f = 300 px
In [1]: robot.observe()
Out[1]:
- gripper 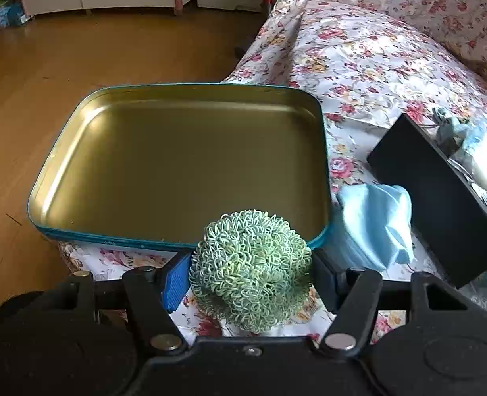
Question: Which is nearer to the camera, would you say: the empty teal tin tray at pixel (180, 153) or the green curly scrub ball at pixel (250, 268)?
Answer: the green curly scrub ball

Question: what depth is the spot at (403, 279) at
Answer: 22.9 cm

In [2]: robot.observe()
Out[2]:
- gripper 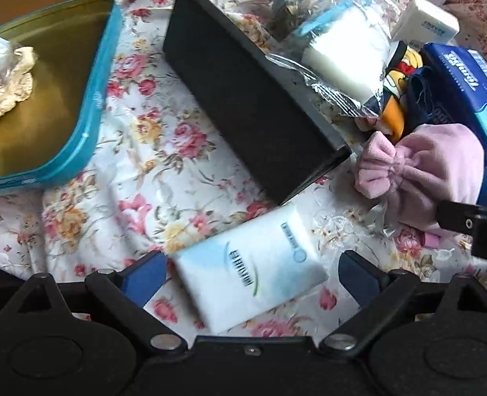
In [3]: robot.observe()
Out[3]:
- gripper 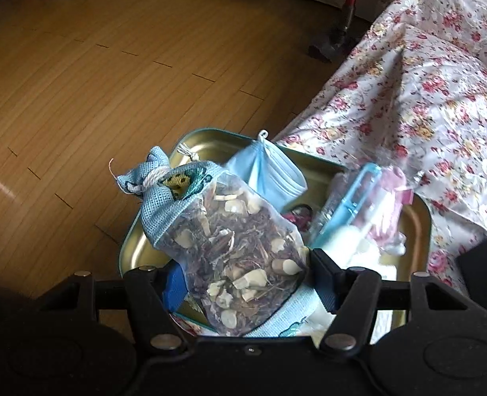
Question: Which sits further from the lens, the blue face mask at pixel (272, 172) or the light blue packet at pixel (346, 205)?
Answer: the blue face mask

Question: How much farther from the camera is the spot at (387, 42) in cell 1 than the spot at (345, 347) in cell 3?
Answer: 40.7 cm

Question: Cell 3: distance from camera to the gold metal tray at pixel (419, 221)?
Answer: 29.8 cm

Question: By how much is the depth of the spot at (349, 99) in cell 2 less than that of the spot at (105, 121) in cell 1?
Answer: 18.4 cm

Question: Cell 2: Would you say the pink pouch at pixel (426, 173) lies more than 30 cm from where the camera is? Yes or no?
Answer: no

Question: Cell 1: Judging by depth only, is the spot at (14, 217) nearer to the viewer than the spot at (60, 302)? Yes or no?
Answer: no

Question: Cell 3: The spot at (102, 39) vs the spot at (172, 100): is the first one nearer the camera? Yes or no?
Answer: no

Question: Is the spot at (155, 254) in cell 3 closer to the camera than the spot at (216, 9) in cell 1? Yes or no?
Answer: yes

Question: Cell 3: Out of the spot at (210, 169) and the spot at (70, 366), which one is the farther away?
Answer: the spot at (210, 169)

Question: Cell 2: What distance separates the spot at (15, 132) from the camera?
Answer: 21.6 cm

